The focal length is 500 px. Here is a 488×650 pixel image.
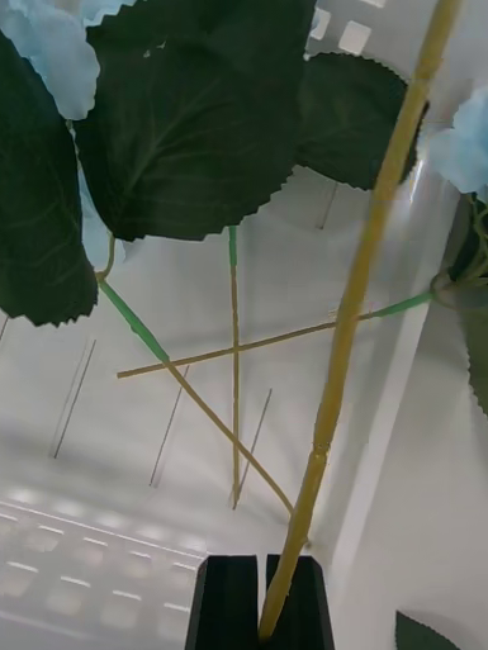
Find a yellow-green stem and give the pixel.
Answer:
(369, 260)

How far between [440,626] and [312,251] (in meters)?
0.252

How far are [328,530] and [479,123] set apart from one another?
0.744 ft

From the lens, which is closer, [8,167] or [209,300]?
[8,167]

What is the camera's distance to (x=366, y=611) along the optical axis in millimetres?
307

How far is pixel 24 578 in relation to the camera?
232 millimetres

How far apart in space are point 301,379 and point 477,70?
0.207 m

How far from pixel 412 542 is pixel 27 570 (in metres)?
0.223

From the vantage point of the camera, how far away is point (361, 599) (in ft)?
1.008

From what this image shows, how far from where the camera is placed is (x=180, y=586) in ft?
0.856

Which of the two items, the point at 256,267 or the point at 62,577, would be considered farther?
the point at 256,267

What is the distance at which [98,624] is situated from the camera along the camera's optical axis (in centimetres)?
21.6

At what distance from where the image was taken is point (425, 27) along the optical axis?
0.260 meters

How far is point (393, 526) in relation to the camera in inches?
12.24

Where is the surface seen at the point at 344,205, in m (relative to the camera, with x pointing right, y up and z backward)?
(0.062, 0.074, -0.304)

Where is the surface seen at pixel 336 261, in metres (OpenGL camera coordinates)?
(0.057, 0.039, -0.302)

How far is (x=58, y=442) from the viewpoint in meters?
0.287
